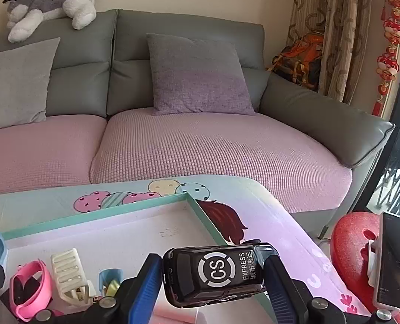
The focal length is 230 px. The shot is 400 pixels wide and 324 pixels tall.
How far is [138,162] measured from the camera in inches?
19.36

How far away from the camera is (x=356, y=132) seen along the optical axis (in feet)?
2.22

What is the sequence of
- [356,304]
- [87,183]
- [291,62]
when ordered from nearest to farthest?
[356,304] < [87,183] < [291,62]

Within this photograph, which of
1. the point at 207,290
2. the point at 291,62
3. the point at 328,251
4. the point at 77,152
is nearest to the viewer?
the point at 207,290

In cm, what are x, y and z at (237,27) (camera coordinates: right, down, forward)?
(18.7, -72.9, 106.1)

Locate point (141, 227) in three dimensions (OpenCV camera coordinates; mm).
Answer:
(-80, 87, 294)

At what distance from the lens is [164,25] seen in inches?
36.51

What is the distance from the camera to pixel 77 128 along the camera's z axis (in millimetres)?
668

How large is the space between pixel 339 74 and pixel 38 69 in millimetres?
1336

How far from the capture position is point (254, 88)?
1074 millimetres

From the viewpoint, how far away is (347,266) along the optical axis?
260 millimetres

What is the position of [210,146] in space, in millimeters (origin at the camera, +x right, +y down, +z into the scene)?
(25, -38, 570)

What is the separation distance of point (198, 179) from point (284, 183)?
0.867 feet

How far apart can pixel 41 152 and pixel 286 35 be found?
1.61m

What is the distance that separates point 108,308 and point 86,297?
14.9 centimetres

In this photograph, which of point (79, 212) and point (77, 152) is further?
point (77, 152)

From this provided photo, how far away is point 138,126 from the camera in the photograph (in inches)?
26.00

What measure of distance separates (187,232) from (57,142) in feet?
1.58

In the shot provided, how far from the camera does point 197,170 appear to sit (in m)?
0.50

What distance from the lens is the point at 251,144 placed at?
61.6 cm

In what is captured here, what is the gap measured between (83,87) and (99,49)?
8.31 inches

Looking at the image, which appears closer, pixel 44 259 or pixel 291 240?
pixel 44 259

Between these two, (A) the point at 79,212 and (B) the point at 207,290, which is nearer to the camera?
(B) the point at 207,290
